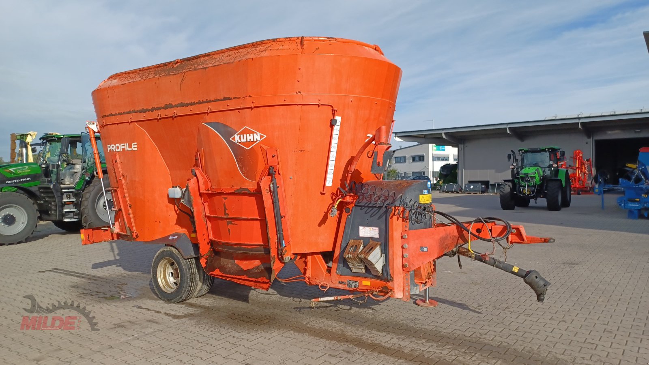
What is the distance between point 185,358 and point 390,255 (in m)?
2.24

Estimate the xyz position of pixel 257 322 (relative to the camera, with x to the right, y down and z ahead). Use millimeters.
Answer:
(-797, 1658, 5258)

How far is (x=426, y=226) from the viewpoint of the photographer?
16.1 feet

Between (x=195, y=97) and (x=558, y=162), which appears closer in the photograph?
(x=195, y=97)

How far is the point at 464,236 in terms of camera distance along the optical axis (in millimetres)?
5078

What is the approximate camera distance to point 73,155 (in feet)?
42.7

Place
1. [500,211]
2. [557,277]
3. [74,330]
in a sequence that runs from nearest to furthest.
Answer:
[74,330] < [557,277] < [500,211]

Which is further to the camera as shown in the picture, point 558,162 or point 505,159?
point 505,159

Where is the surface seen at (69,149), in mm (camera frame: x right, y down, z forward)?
(-7457, -955, 12961)

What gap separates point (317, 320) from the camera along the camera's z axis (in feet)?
17.2

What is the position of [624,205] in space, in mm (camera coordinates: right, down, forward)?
(9364, 716, 13852)

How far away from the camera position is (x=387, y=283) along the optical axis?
462cm

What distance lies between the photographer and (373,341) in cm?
455

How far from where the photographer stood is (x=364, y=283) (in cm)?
474

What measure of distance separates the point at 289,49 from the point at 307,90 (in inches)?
19.4

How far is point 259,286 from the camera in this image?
519 cm

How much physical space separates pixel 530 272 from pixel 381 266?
5.10 feet

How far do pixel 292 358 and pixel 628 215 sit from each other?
14110 mm

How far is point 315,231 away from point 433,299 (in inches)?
81.2

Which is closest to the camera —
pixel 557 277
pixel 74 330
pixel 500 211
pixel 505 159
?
pixel 74 330

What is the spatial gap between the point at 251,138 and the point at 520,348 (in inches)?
139

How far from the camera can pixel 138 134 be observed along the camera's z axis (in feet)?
20.0

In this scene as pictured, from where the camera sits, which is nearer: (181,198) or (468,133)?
(181,198)
